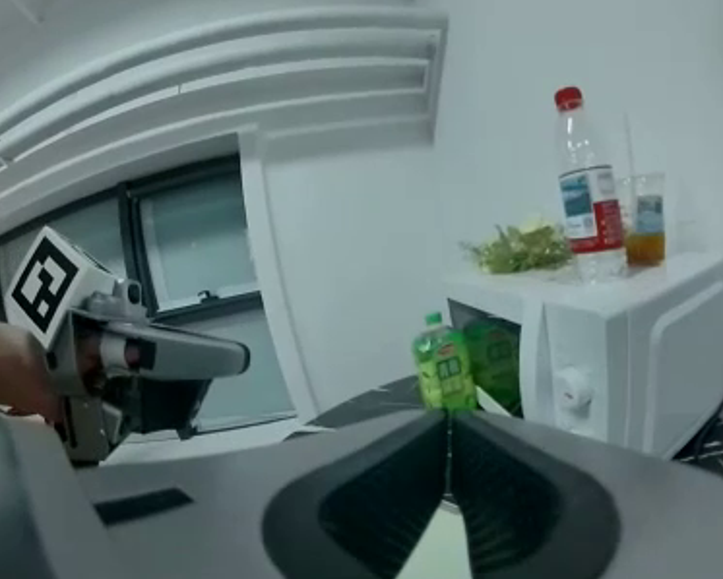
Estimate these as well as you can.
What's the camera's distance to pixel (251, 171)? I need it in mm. 1539 mm.
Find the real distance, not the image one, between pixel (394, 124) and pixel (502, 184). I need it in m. 0.937 m.
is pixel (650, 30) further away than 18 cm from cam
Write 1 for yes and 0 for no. 1
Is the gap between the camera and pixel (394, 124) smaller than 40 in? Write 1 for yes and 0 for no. 0
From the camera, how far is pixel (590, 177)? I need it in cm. 22.8 cm.
